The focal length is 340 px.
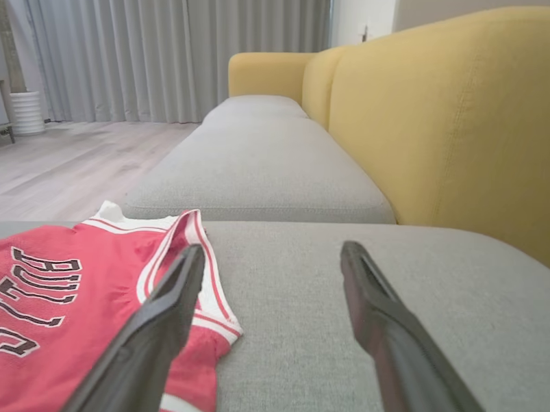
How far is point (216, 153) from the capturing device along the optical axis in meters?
0.869

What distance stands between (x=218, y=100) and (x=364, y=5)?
6.051ft

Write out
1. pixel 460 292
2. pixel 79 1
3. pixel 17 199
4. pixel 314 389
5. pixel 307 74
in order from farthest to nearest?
pixel 79 1 → pixel 307 74 → pixel 17 199 → pixel 460 292 → pixel 314 389

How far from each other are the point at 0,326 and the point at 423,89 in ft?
2.310

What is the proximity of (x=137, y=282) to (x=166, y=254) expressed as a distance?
0.042m

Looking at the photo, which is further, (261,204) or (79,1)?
(79,1)

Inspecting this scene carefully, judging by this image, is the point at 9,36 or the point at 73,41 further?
the point at 73,41

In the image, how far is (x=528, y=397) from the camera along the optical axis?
0.220m

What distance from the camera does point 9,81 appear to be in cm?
286.0

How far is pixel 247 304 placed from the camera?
0.293 metres

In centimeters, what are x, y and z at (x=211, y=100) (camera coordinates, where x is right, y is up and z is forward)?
(-66.9, 110.8, 360.6)

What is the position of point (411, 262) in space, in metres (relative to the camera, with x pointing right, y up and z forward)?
(0.154, -0.064, 0.381)

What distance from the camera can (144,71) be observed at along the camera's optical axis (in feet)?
11.520

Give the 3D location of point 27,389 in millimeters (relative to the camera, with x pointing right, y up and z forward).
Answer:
(-153, -113, 195)

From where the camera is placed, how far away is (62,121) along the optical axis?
12.045 ft

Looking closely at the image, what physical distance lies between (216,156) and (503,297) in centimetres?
66.8

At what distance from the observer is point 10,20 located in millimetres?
2873

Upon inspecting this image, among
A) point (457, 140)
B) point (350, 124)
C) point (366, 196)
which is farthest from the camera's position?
point (350, 124)

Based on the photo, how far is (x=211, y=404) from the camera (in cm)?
19.9

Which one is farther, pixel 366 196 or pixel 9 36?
pixel 9 36

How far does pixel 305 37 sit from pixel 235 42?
691 mm

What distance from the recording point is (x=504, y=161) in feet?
1.842

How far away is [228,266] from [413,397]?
299 mm
